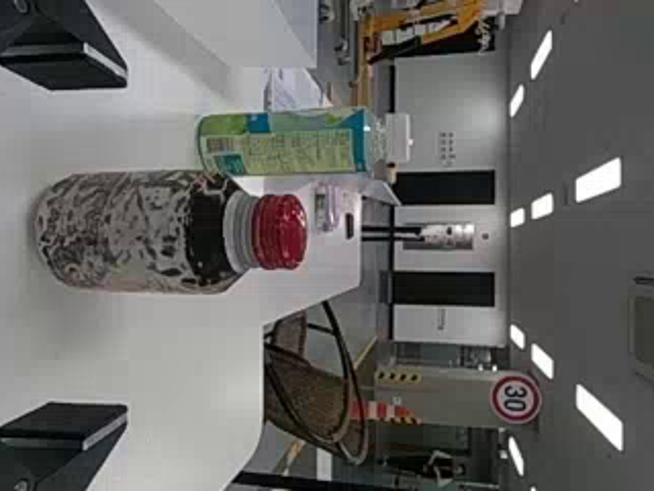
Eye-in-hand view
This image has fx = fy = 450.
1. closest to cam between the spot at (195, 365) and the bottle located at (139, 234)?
The bottle located at (139, 234)
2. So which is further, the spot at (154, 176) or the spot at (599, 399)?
The spot at (599, 399)
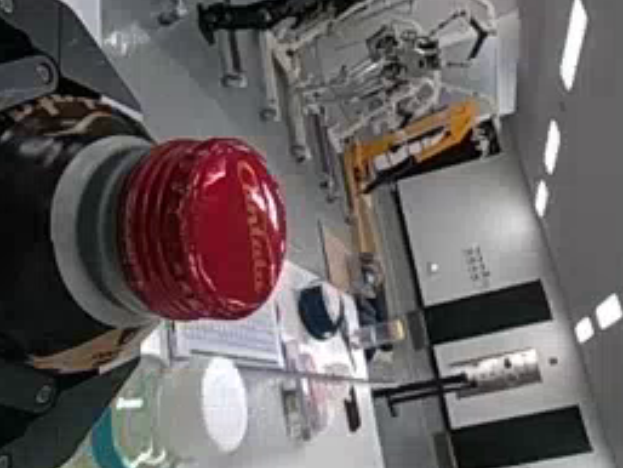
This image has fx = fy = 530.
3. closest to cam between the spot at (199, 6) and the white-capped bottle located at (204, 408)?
The white-capped bottle located at (204, 408)
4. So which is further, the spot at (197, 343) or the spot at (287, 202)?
The spot at (287, 202)
